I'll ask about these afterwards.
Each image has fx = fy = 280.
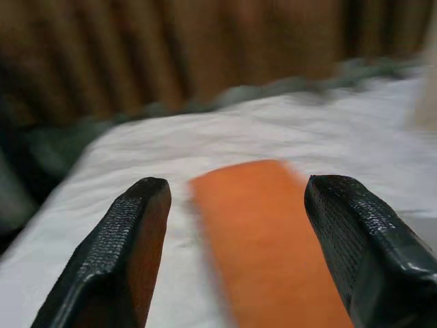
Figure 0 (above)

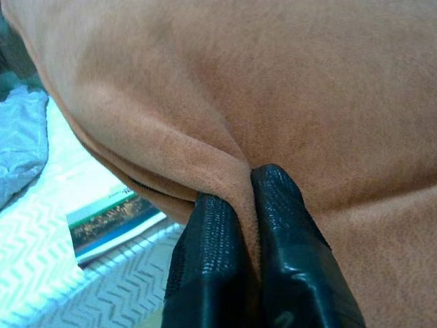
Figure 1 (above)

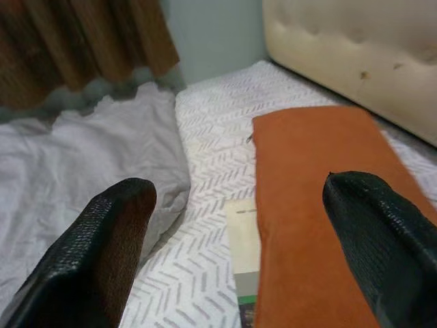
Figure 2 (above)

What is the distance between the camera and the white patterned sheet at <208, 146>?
26.8 in.
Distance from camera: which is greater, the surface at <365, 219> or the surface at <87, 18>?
The surface at <87, 18>.
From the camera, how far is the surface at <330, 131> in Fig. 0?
32.2 in.
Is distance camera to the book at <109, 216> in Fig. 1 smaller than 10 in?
No.
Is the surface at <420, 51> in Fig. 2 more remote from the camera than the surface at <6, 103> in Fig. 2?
No.
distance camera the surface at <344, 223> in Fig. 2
3.4 in.
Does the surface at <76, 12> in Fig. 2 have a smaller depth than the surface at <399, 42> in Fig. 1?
No.
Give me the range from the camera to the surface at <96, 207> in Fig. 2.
2.9 in.
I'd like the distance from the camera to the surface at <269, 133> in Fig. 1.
4.0 in.
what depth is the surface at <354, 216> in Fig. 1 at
3.8 in.
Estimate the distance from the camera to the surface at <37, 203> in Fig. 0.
32.8 in.
